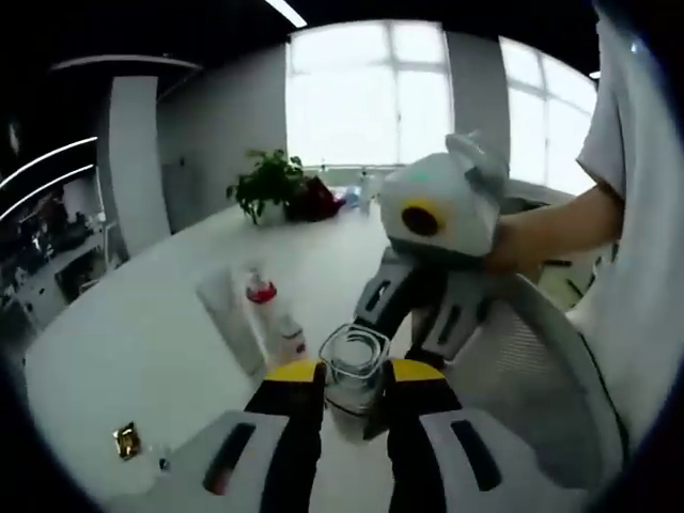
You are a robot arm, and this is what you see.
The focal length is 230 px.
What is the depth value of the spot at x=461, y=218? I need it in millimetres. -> 107 mm
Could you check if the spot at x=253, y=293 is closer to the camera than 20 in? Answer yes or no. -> yes
